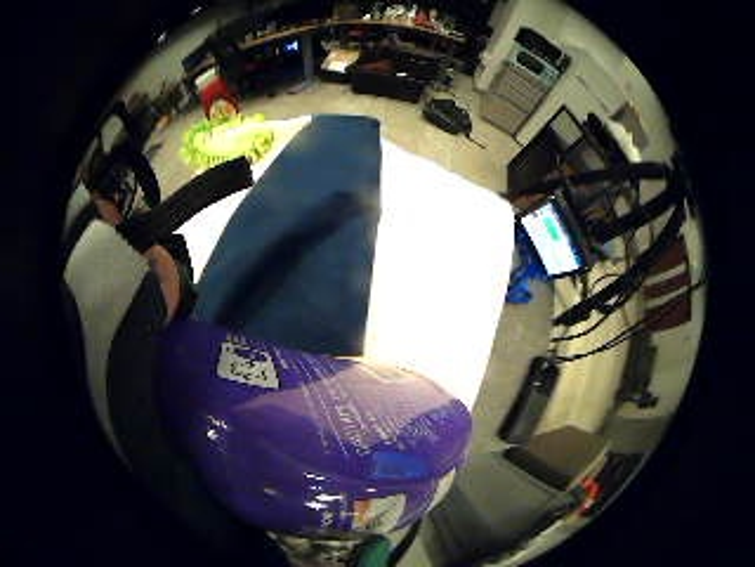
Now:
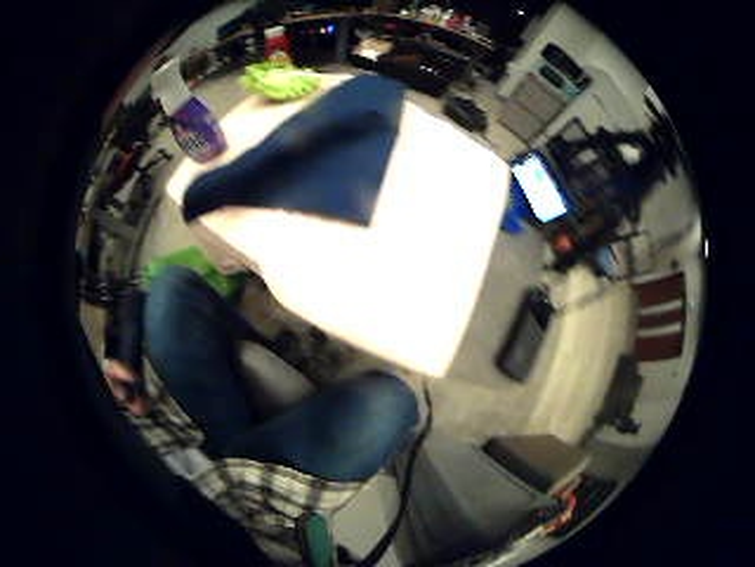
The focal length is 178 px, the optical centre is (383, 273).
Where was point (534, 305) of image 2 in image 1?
[539, 376]
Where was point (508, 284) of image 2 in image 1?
[514, 360]
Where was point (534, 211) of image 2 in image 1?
[545, 266]
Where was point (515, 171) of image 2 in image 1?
[524, 222]
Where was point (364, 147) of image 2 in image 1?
[338, 250]
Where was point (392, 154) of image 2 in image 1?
[374, 246]
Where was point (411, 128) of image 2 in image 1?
[393, 193]
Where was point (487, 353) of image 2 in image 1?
[490, 428]
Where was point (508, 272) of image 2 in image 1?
[514, 348]
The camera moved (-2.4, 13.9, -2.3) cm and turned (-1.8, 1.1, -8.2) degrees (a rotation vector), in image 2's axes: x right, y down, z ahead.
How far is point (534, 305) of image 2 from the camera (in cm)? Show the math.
In image 1: (539, 376)
Lens distortion: too large to triangulate
Estimated depth ≈ 22.8 cm
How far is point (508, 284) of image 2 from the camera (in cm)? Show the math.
In image 1: (514, 360)
Lens distortion: too large to triangulate
Estimated depth ≈ 24.6 cm
